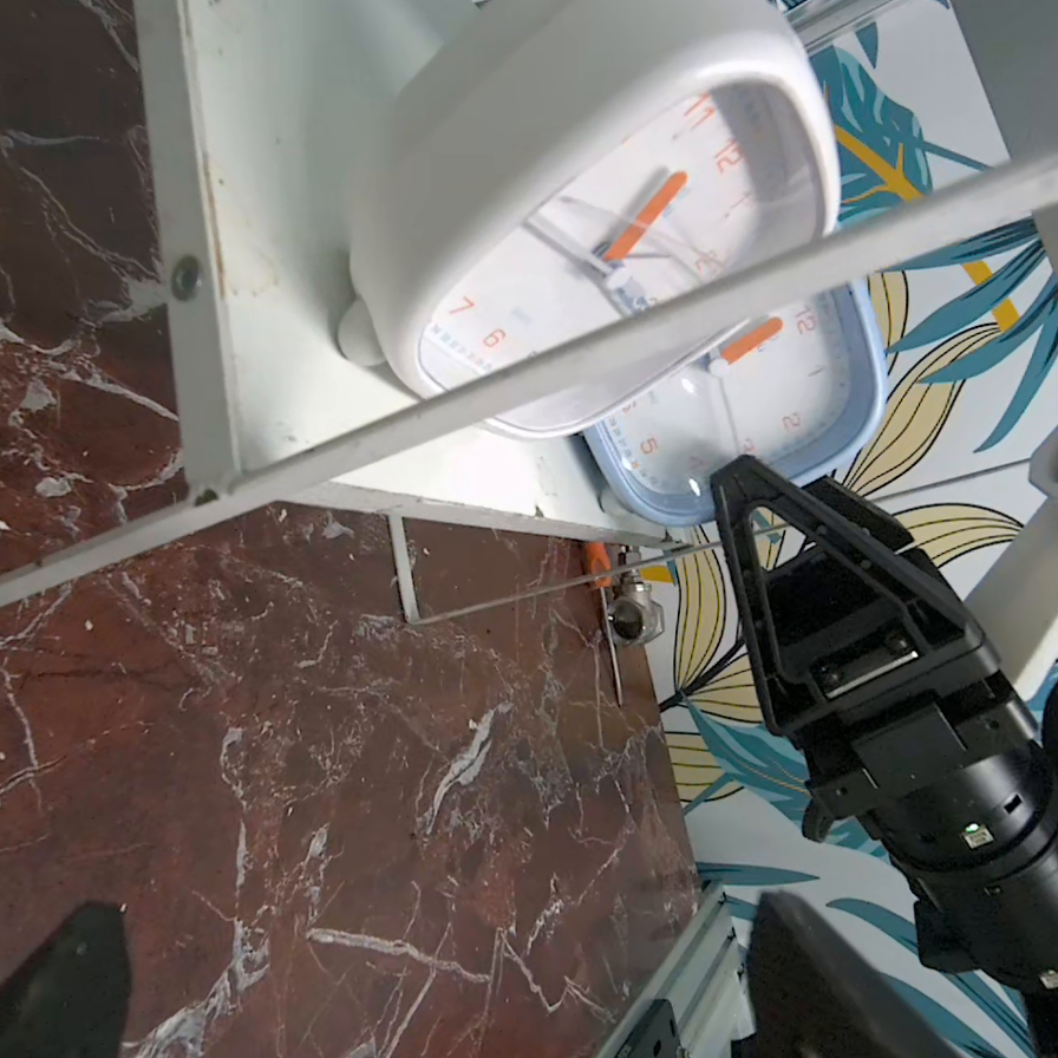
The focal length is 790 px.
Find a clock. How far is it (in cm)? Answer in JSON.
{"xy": [600, 155], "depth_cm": 12.6}
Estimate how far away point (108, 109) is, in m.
0.358
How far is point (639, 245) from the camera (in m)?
0.168
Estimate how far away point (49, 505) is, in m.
0.281
